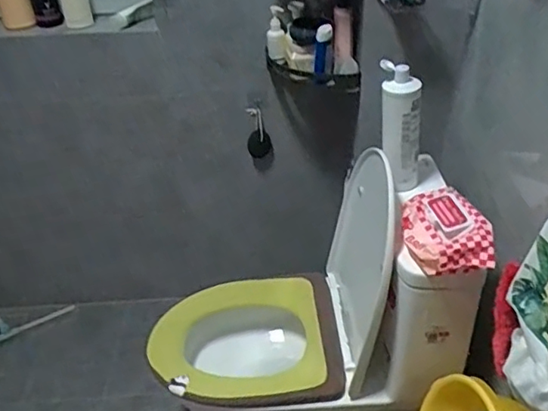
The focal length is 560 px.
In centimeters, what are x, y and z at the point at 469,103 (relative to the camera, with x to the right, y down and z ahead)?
(41.6, -21.8, 118.6)

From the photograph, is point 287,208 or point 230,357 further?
point 287,208

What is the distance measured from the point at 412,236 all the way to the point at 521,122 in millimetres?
354

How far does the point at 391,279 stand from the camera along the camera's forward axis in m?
1.016

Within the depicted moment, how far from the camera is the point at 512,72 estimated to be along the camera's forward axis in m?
1.072

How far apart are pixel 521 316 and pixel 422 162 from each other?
467 millimetres

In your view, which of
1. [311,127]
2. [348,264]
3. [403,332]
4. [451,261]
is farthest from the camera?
[311,127]

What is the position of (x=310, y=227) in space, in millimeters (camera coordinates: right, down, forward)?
(114, 70, 1767)

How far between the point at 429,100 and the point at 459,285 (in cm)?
52.1

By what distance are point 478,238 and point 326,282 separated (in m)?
0.564

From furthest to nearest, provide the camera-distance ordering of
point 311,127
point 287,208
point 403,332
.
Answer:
1. point 287,208
2. point 311,127
3. point 403,332

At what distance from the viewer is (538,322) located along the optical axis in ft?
2.469

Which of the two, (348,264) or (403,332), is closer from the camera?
(403,332)

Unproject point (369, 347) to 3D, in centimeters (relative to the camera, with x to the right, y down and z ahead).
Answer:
(18.8, 27.7, 109.5)

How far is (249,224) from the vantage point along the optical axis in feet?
5.832

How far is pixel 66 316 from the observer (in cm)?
189.5

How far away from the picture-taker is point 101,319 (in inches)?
75.20

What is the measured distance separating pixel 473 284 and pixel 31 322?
4.775 feet

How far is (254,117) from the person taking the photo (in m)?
1.543

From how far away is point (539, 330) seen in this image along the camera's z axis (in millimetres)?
751

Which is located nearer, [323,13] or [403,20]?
[403,20]

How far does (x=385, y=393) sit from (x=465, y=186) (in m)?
0.480

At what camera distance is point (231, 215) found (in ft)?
5.784
